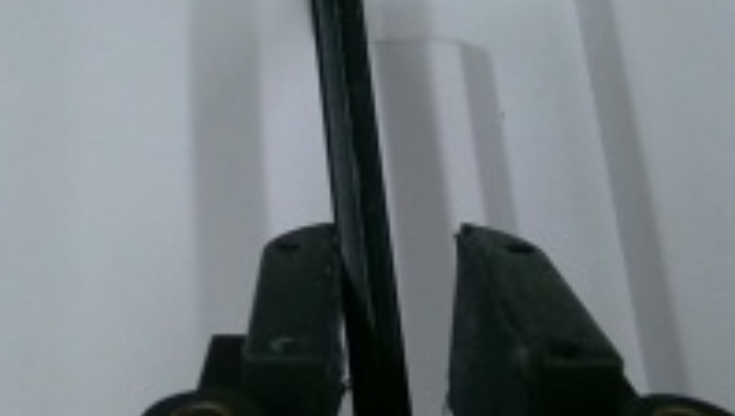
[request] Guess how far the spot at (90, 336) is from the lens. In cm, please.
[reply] 13.6
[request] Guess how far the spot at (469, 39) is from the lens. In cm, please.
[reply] 16.8
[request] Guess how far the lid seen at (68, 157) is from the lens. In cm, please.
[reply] 14.4
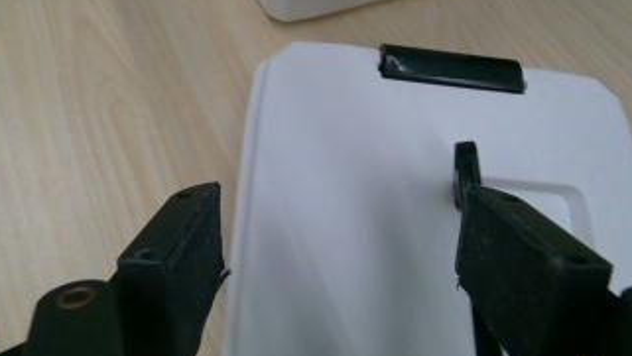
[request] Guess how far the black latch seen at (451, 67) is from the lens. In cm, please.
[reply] 19.5
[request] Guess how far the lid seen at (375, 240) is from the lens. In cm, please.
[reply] 16.3
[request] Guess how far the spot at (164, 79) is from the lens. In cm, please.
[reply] 20.3
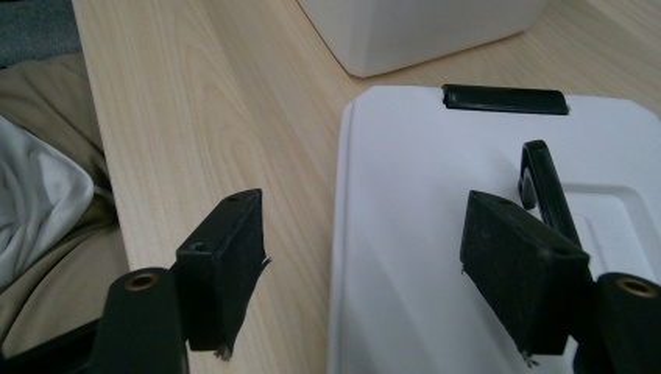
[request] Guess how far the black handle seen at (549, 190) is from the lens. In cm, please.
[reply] 13.0
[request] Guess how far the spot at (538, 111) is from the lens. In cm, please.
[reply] 18.4
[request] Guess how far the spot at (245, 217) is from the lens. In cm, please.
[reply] 8.8
